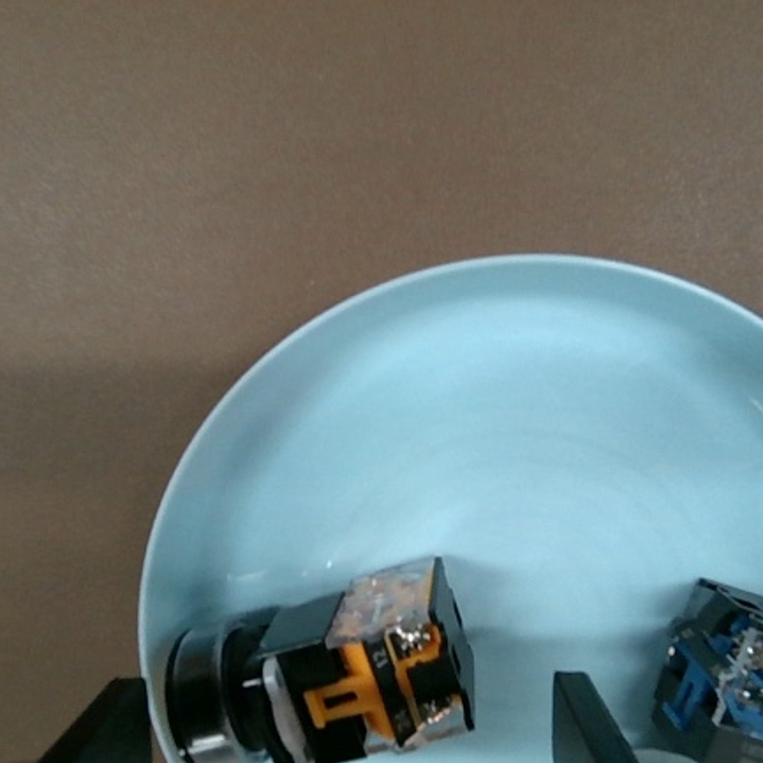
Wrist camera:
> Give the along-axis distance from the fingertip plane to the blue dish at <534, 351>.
The blue dish at <534, 351> is 0.9 cm ahead.
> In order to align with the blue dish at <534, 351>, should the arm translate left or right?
Right!
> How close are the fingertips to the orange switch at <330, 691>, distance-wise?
Looks like 1.9 cm.
